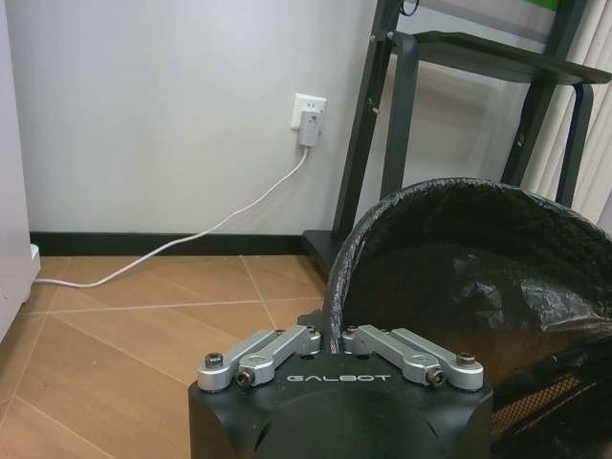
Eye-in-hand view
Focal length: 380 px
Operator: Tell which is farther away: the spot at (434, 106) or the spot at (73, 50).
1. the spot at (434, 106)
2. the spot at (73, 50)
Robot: 1
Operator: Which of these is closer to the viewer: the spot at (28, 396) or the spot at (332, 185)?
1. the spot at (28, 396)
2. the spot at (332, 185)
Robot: 1
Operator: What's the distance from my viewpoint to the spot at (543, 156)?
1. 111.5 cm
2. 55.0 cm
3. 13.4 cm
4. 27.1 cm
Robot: 1
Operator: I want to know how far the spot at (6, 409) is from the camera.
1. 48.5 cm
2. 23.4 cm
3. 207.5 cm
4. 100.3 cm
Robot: 1
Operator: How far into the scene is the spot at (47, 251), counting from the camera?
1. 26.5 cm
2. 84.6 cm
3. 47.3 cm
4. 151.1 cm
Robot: 2
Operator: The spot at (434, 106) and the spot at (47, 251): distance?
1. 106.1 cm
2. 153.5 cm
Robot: 1
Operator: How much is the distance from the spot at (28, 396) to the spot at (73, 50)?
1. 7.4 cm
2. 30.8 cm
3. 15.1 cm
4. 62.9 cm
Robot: 4
